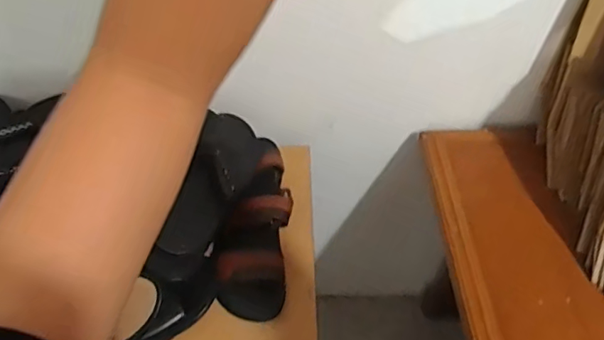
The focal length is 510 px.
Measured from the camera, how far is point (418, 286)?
4.700 feet

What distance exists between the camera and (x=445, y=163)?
919 millimetres

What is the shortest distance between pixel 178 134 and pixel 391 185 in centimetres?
116.1

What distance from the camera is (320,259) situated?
140.7cm

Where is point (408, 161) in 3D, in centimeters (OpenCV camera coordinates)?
(28.4, -2.3, 135.5)

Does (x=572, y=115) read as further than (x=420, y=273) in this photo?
No

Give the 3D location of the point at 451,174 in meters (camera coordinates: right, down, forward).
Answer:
(0.265, 0.008, 0.903)

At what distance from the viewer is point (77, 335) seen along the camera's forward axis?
0.209m

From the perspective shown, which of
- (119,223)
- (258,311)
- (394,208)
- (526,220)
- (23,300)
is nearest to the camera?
(23,300)

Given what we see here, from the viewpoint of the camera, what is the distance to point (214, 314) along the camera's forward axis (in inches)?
28.87

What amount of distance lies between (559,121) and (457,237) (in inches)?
10.44

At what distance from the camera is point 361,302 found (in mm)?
1447

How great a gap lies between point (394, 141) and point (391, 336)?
680 millimetres

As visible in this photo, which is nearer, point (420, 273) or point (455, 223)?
point (455, 223)

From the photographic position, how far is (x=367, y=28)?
2.683 ft

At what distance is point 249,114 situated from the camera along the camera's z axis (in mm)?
873

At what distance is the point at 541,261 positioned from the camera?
30.72 inches

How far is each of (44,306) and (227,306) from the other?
1.833ft

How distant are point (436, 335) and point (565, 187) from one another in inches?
27.85

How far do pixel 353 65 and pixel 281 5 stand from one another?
0.163 m

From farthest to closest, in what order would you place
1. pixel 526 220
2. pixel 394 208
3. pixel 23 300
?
1. pixel 394 208
2. pixel 526 220
3. pixel 23 300

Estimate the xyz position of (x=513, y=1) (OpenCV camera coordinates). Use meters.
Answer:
(0.319, -0.255, 0.771)

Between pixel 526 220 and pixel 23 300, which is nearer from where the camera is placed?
pixel 23 300
